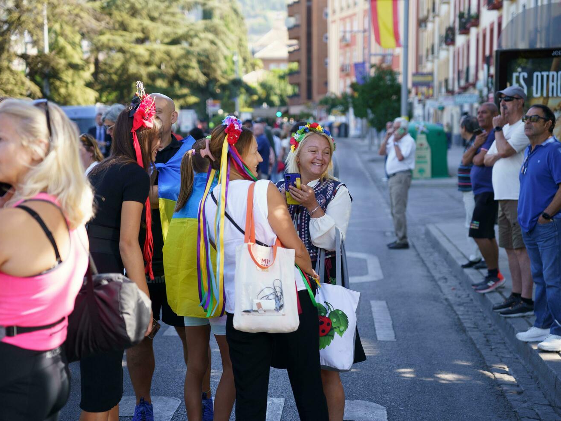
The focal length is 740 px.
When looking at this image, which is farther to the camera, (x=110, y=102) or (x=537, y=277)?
(x=110, y=102)

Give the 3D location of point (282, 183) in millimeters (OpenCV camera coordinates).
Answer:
(10, -156, 4227)

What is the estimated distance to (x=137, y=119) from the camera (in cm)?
367

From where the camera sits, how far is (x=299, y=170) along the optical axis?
14.2 ft

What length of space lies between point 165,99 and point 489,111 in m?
4.76

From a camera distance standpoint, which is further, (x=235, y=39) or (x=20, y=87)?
(x=235, y=39)

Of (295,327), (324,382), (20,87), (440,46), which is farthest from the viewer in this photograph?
(440,46)

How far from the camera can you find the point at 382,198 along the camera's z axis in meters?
19.7

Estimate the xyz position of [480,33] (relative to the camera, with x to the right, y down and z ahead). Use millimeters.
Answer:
(9473, -8385, 34989)

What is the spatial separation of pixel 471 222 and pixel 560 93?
2.02 metres

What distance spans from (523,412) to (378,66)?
107 feet

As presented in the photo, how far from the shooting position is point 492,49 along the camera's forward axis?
32.1 meters

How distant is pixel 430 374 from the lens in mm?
5542

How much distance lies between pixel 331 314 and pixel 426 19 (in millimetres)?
53088

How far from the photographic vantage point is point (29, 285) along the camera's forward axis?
2348mm

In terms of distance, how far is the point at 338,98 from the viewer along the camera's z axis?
66.0m

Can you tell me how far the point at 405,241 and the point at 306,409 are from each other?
8399mm

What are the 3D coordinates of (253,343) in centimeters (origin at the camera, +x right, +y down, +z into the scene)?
(-12, 61, 339)

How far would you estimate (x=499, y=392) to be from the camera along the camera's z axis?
514 centimetres

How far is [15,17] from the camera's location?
2155 centimetres

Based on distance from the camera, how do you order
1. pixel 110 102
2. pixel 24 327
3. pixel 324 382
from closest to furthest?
pixel 24 327, pixel 324 382, pixel 110 102

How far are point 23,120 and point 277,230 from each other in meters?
1.30
